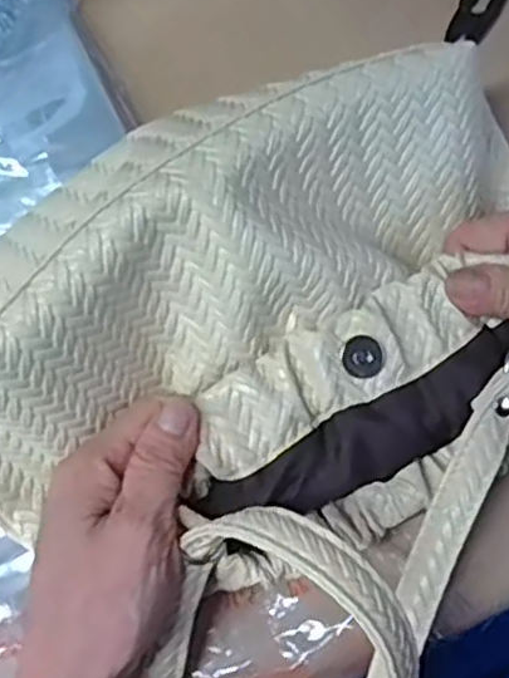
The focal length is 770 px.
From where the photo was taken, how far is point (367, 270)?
1.071 feet

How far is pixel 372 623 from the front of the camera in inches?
9.88

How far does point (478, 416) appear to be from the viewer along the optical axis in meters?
0.318

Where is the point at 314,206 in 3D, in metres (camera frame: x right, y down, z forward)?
(0.026, -0.057, 0.327)

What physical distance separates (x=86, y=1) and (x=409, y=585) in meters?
0.392

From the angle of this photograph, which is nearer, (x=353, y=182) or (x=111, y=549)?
(x=111, y=549)

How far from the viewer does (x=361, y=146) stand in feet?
1.093

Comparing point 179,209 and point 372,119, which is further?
point 372,119

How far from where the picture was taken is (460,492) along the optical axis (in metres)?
0.311

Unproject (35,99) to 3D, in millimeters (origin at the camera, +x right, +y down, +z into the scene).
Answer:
(-124, -136, 432)

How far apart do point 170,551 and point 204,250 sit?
114 mm

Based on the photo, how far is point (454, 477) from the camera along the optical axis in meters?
0.312

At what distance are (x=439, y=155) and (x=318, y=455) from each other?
14.7cm

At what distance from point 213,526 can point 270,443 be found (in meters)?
0.051

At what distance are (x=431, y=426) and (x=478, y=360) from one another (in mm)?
34

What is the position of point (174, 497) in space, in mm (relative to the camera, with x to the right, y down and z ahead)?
(-30, 59, 295)

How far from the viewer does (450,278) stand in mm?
326

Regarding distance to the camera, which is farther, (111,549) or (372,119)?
(372,119)

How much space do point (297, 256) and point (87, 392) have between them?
0.101 m

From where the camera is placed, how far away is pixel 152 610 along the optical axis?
0.283 m

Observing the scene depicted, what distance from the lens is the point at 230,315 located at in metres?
0.313
